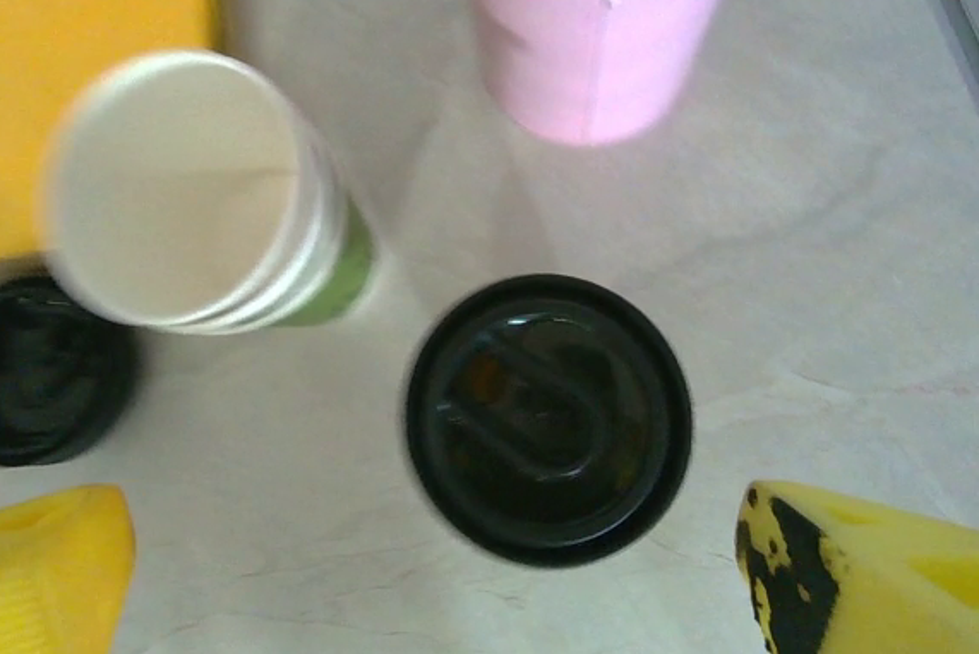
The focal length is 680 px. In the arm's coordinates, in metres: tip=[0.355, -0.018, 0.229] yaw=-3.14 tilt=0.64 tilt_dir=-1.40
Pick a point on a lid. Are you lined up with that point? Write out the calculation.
Lid: at (551, 421)
Going straight down, the gripper lands at: (480, 447)
Gap right in the image ≈ 0.021 m
Gap up in the image ≈ 0.008 m
Image right, in the arm's axes = (cos(yaw), sin(yaw)) = (cos(-3.14), sin(-3.14)) = (-1.000, -0.002)
Image up, in the arm's axes = (-sin(yaw), cos(yaw)) = (0.002, -1.000)
Move = gap right · image right + gap up · image up = 0.021 · (-1.000, -0.002) + 0.008 · (0.002, -1.000) = (-0.021, -0.008) m
Goal = tip + move = (0.355, -0.018) + (-0.021, -0.008) = (0.334, -0.026) m
Length of the move = √((-0.021)² + (-0.008)²) = 0.022 m
Lined up (within 0.02 m)? 0.022 ≥ 0.02, so no
